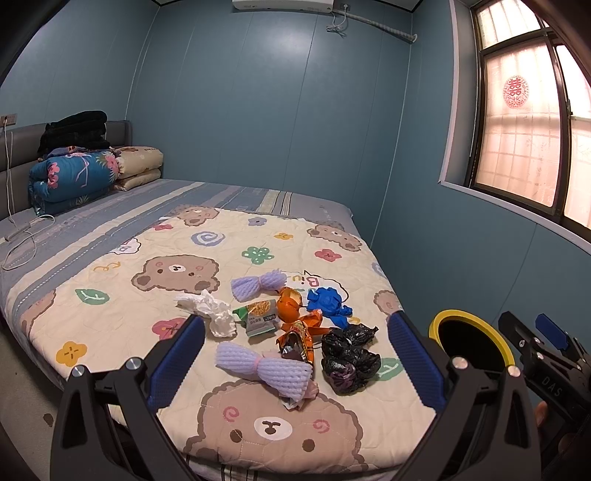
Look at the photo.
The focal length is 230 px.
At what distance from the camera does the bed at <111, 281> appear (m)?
0.412
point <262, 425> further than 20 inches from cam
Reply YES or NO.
NO
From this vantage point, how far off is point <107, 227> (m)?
0.745
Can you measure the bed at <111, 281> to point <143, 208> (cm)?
80.2
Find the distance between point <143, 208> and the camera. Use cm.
103.6
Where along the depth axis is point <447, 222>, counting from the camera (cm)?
88.9
